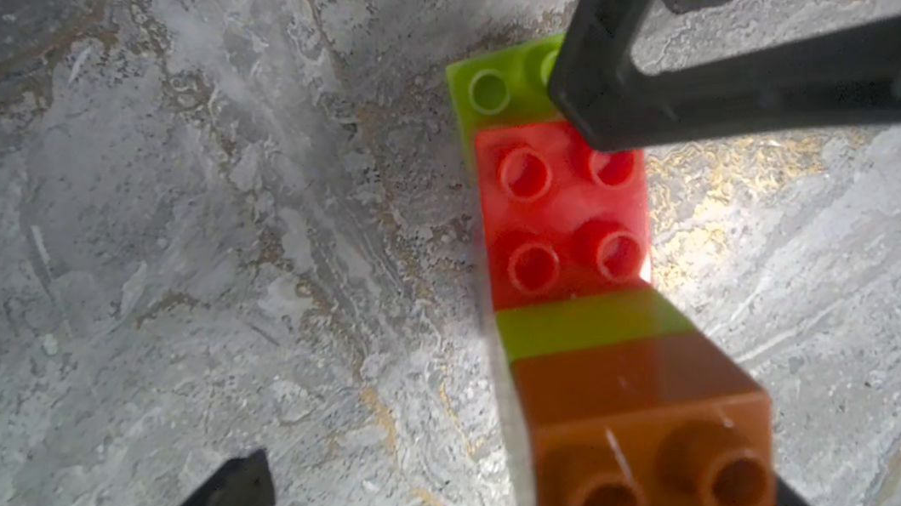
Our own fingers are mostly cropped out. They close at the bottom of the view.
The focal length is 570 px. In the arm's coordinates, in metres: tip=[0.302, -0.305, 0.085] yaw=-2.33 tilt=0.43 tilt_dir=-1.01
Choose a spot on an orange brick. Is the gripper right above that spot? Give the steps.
Orange brick: at (647, 415)
Where the gripper would land: (496, 492)
Error right in the picture: about 0.016 m
Error up in the picture: about 0.022 m
Picture right, in the arm's axes = (cos(yaw), sin(yaw)) = (cos(-2.33), sin(-2.33)) = (-0.688, -0.725)
Picture up, in the arm's axes = (-sin(yaw), cos(yaw)) = (0.725, -0.688)
Move = error right * picture right + error up * picture up = 0.016 * (-0.688, -0.725) + 0.022 * (0.725, -0.688) = (0.005, -0.027) m
New position = tip + move = (0.302, -0.305) + (0.005, -0.027) = (0.307, -0.332) m
Distance to move = sqrt(0.005^2 + (-0.027)^2) = 0.027 m
Lined up (within 0.02 m)? 0.027 >= 0.02, so no
